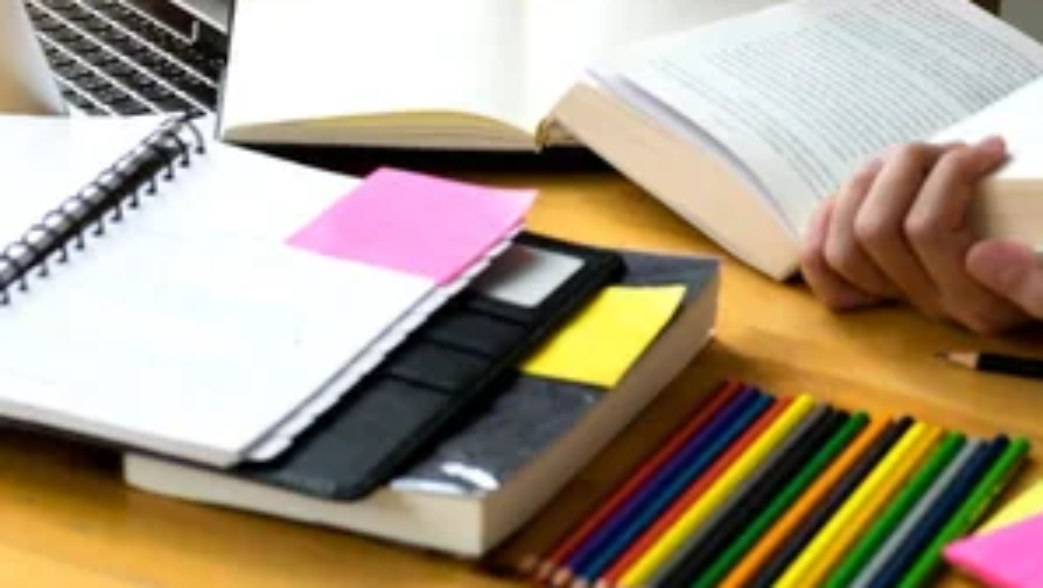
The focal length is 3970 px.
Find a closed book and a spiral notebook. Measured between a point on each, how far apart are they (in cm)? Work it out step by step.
Closed book: at (484, 442), depth ≈ 120.3 cm
Spiral notebook: at (71, 285), depth ≈ 128.4 cm
Difference across the image ≈ 14.0 cm
Depth difference = 128.4 − 120.3 = 8.1 cm
Straight-line distance = √(difference across the image² + depth difference²) = √(14.0² + 8.1²) = 16.2 cm
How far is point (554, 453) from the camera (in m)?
1.21
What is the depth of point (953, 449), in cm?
123.0
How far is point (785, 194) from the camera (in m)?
1.34
